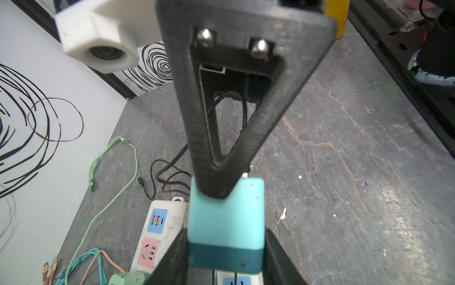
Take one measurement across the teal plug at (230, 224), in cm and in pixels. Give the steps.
True size ≈ 3.9 cm
Opposite edges: (188, 223), (264, 225)
Size in the image = √((264 − 188)² + (225 − 223)²) = 76 px
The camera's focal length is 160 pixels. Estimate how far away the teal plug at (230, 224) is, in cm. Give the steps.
Distance from the camera = focal length × true size / size in the image = 160 × 3.9 / 76 = 8.2 cm
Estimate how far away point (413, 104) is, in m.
0.213
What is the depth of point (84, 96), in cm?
52.1
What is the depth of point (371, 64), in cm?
26.5
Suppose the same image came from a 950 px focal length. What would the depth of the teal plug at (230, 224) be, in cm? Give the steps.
Distance from the camera = focal length × true size / size in the image = 950 × 3.9 / 76 = 48.8 cm
